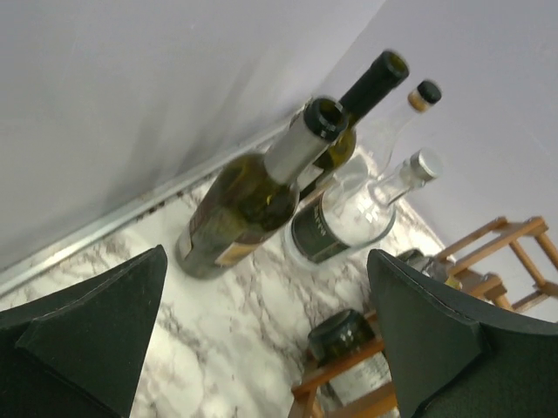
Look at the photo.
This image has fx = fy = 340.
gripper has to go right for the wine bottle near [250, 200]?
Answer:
no
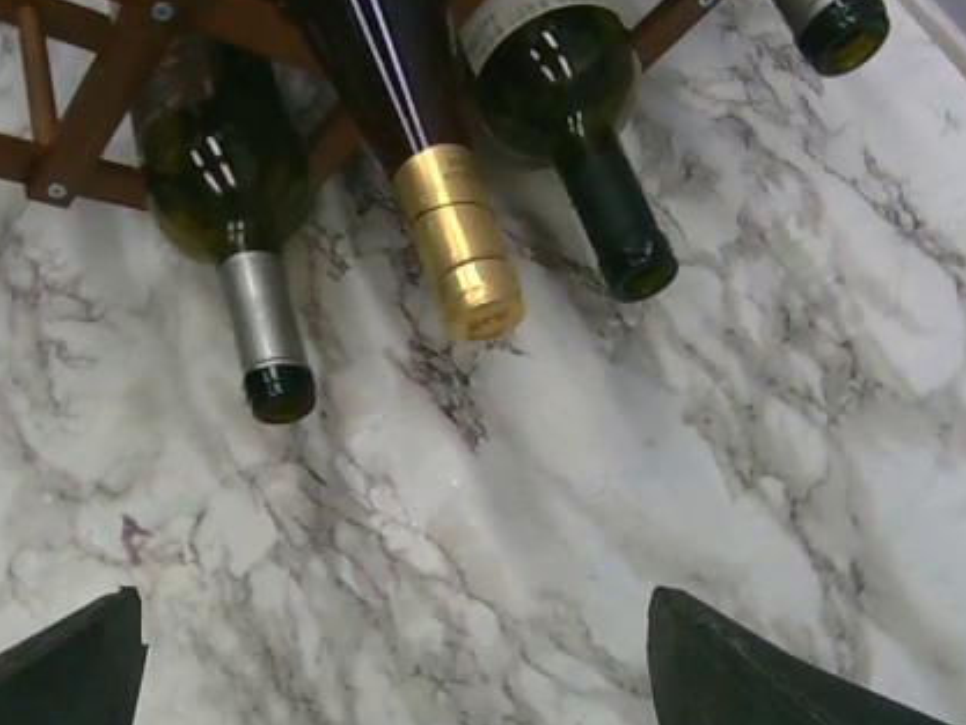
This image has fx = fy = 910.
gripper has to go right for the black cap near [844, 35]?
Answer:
yes
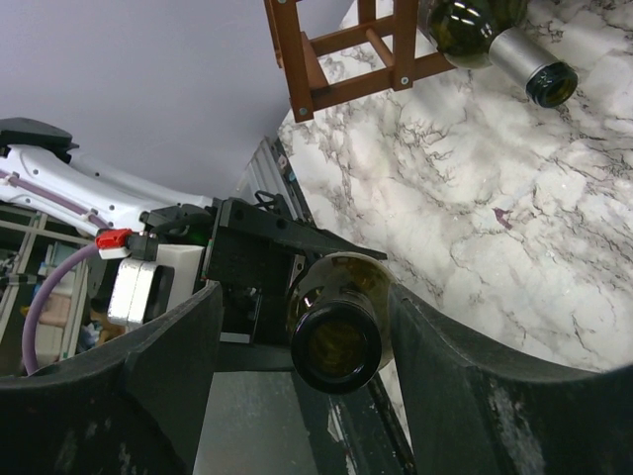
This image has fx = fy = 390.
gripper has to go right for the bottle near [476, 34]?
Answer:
yes
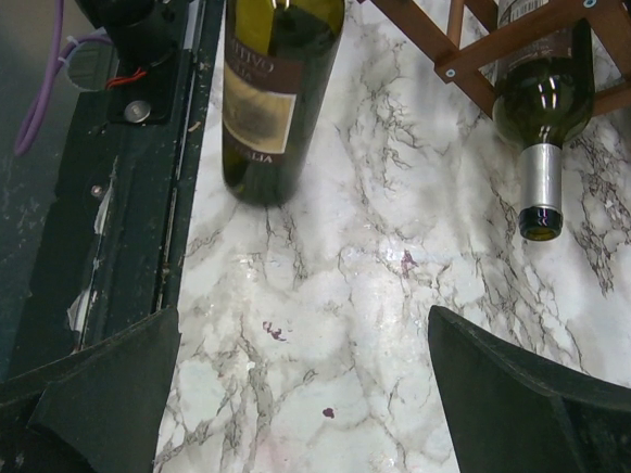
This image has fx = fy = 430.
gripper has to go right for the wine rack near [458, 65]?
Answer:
yes
